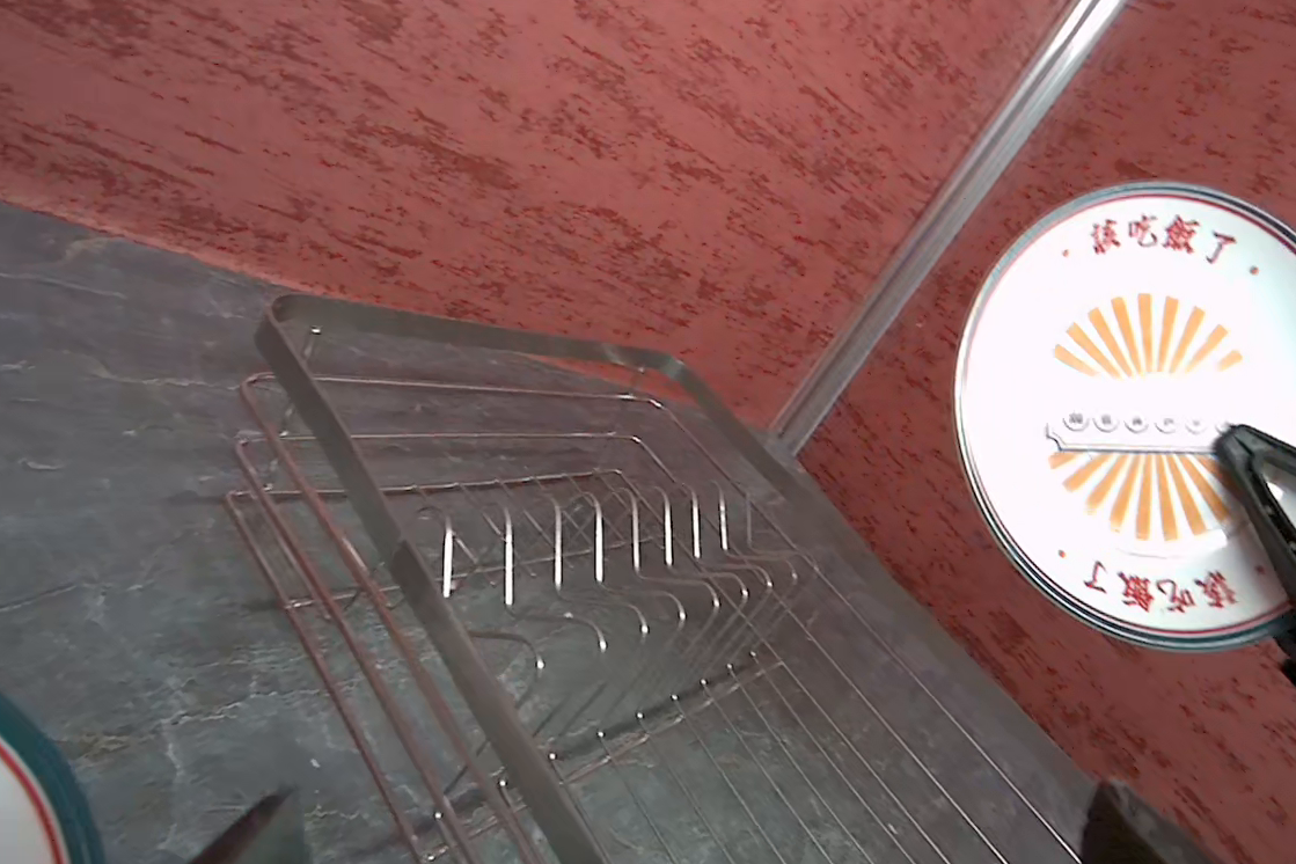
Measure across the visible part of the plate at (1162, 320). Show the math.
Actual span ~ 17.8 cm
Edge pixels: (1040, 589), (1291, 230)
Span in pixels = sqrt((1291 - 1040)**2 + (589 - 230)**2) = 438 px
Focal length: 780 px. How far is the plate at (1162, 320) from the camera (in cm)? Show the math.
Depth = focal length * actual span / span in pixels = 780 * 17.8 / 438 = 31.7 cm
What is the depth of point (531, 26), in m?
0.555
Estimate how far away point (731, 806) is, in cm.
40.8
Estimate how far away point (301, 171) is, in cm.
53.8
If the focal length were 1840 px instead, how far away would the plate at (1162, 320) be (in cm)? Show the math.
Depth = focal length * actual span / span in pixels = 1840 * 17.8 / 438 = 74.8 cm
